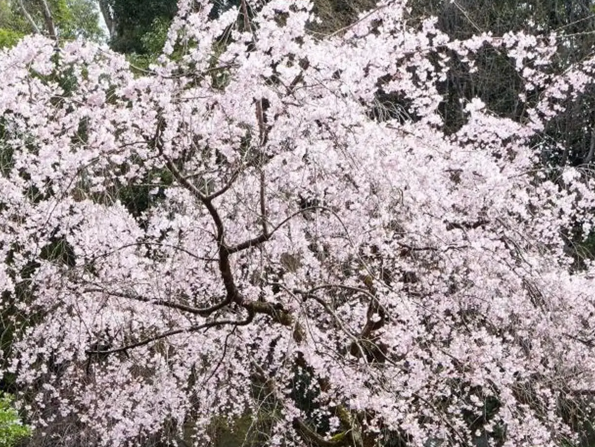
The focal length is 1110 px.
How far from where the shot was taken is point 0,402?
946cm

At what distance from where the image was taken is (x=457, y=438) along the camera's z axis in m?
9.64

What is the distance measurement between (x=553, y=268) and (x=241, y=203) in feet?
8.51

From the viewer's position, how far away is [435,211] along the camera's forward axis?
27.8ft

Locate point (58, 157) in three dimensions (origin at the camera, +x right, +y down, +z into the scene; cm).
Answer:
(-178, -50, 818)

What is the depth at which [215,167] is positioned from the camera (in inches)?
333

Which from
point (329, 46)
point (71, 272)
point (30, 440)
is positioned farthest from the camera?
point (30, 440)

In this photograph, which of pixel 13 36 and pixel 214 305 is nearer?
pixel 214 305

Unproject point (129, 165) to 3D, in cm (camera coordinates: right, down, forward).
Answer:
(-131, -45, 864)

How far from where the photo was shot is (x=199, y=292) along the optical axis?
963 centimetres

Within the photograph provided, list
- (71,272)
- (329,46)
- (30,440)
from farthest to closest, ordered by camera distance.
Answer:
(30,440)
(71,272)
(329,46)

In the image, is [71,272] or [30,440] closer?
[71,272]

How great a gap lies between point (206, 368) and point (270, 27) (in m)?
4.04

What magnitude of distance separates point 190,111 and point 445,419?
2.91m

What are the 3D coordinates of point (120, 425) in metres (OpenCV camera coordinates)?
(-1.69, 1.93, 10.53)

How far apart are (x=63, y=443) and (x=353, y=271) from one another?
8.41 meters

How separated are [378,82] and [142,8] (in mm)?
10875

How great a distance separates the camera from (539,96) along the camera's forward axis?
1653 cm

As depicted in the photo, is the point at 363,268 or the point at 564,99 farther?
the point at 564,99

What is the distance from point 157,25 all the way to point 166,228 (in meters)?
10.1

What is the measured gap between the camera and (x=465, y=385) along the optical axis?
1052cm

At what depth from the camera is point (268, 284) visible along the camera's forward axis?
8823mm

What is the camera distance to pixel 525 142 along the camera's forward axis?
1535 cm
